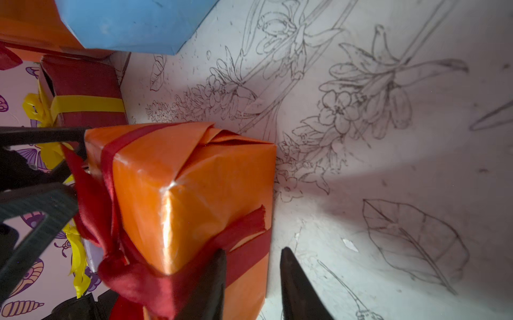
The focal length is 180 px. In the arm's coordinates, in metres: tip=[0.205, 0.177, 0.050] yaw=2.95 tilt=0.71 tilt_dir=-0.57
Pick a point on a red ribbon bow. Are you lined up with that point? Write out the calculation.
Red ribbon bow: pixel (244, 222)
Where the gripper would land if lowered straight down: (292, 221)
Gap right in the image ≈ -0.012 m
Gap up in the image ≈ 0.013 m
Image right, in the arm's axes = (cos(yaw), sin(yaw)) = (cos(2.95), sin(2.95)) = (-0.982, 0.190)
Image up, in the arm's axes = (-sin(yaw), cos(yaw)) = (-0.190, -0.982)
Move = gap right × image right + gap up × image up = -0.012 × (-0.982, 0.190) + 0.013 × (-0.190, -0.982) = (0.009, -0.015) m
Target = tip + move = (0.205, 0.177) + (0.009, -0.015) = (0.214, 0.162) m
Distance to move = √(0.009² + (-0.015)²) = 0.017 m
Lined up (within 0.02 m)? 0.017 < 0.02, so yes
